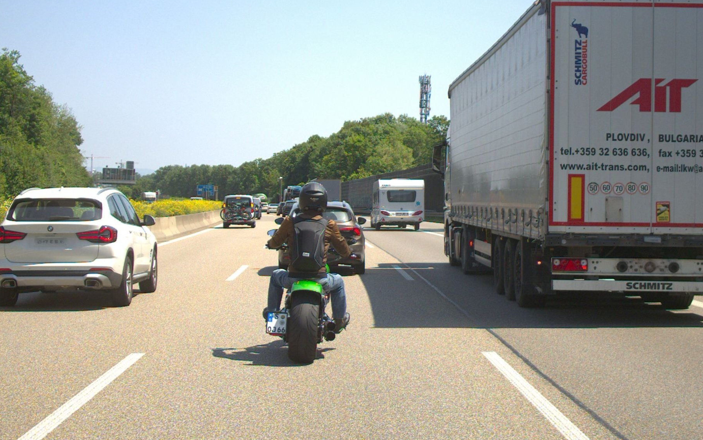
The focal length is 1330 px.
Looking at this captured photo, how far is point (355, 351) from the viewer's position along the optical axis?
523 inches

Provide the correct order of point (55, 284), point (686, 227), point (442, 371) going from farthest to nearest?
point (55, 284)
point (686, 227)
point (442, 371)

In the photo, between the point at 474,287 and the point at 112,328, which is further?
the point at 474,287

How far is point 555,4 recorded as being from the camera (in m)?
15.9

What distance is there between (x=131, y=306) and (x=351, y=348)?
5239 millimetres

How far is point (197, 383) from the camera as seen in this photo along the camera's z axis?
1085 centimetres

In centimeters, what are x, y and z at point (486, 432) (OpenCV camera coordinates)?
(88, 138, 871)

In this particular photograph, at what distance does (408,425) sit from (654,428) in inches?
64.5

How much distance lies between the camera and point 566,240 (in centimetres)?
1537

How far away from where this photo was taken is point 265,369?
38.7 feet

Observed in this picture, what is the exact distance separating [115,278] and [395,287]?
21.8 ft

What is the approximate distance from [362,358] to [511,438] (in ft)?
14.3

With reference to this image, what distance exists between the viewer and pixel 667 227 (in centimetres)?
1539

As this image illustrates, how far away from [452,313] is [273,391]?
24.9 ft

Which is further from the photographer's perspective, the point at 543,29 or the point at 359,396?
the point at 543,29

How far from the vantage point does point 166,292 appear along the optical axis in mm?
21363

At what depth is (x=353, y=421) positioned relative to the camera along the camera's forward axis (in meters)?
9.08

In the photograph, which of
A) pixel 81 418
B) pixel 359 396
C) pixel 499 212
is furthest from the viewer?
pixel 499 212

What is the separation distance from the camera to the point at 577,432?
8749 millimetres

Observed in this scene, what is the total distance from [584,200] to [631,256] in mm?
3684

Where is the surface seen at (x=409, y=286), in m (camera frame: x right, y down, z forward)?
(1.02, 1.15, 23.23)

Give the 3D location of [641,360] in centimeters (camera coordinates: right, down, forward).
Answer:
(274, 132, 1259)

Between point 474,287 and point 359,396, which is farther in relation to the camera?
point 474,287
